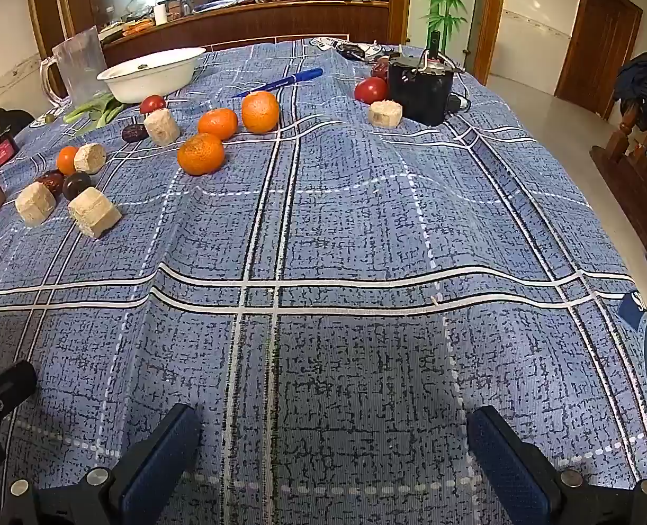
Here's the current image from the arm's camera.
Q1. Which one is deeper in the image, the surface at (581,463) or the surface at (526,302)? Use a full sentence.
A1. Between the surface at (526,302) and the surface at (581,463), the more distant from the lens is the surface at (526,302).

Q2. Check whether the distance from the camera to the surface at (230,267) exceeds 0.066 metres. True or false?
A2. True

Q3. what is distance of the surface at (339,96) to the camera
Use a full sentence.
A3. Relative to the camera, the surface at (339,96) sits at a depth of 0.292 metres.

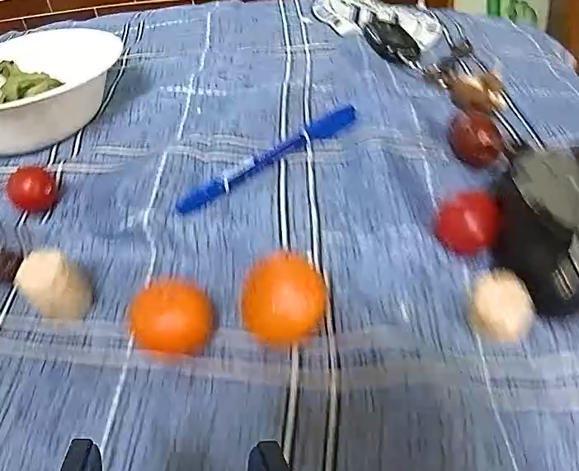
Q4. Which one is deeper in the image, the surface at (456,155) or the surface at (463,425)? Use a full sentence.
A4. Between the surface at (463,425) and the surface at (456,155), the more distant from the lens is the surface at (456,155).

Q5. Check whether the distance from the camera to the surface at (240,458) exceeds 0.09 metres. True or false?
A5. True

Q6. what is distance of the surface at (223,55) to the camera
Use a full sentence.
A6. Relative to the camera, the surface at (223,55) sits at a depth of 0.404 metres.

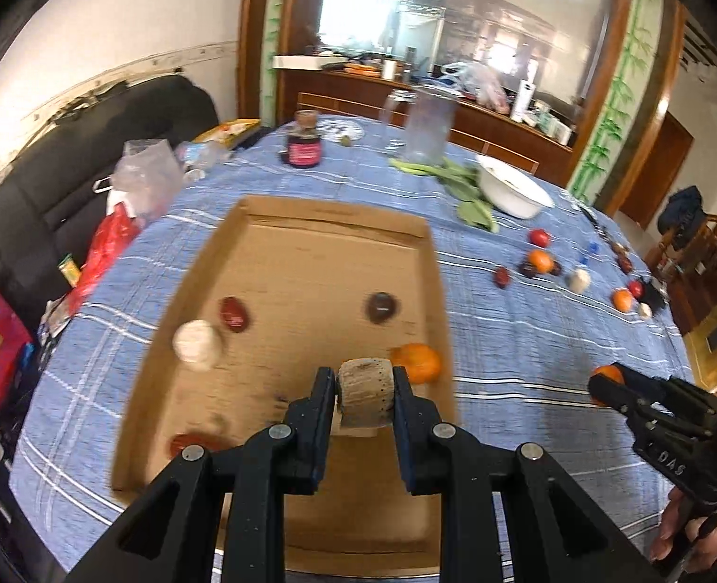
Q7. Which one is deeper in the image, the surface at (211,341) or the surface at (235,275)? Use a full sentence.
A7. Between the surface at (235,275) and the surface at (211,341), the more distant from the lens is the surface at (235,275).

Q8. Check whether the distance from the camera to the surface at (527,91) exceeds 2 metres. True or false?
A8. False

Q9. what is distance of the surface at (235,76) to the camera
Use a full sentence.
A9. Relative to the camera, the surface at (235,76) sits at a depth of 1.132 metres.

